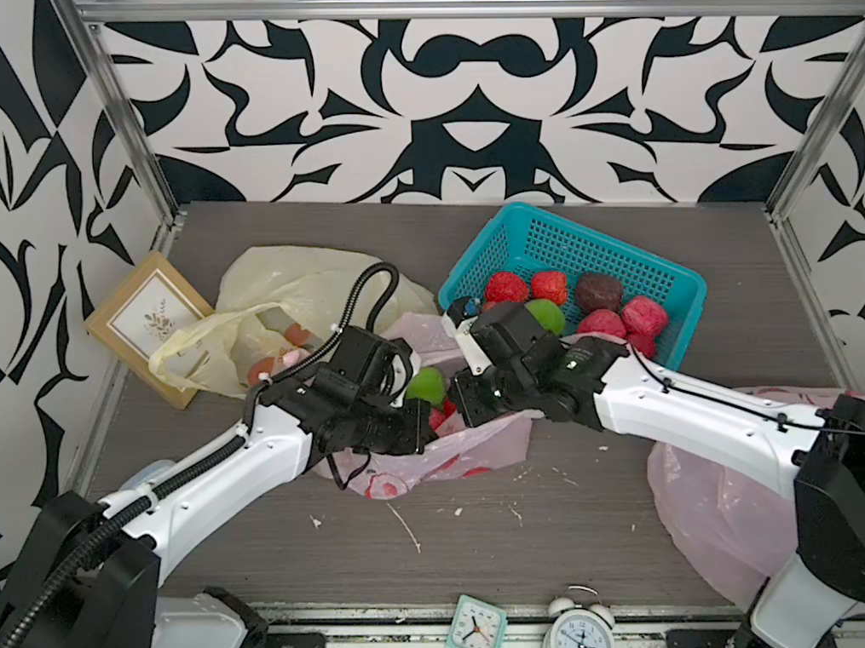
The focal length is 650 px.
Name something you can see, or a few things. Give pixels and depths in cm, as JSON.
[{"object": "gold framed picture", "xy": [155, 302], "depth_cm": 93.0}, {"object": "white twin-bell alarm clock", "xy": [578, 644], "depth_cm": 73.3}, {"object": "small teal square clock", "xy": [477, 627], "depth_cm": 76.5}]
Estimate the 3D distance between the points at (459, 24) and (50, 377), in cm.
79.1
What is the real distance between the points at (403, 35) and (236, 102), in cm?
31.1
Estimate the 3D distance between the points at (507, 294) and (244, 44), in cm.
57.1
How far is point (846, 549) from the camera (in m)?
0.451
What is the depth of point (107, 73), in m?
1.018
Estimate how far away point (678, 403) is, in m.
0.544
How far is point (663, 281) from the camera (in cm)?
102.9
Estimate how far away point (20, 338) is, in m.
0.865
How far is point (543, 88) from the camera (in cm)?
107.3
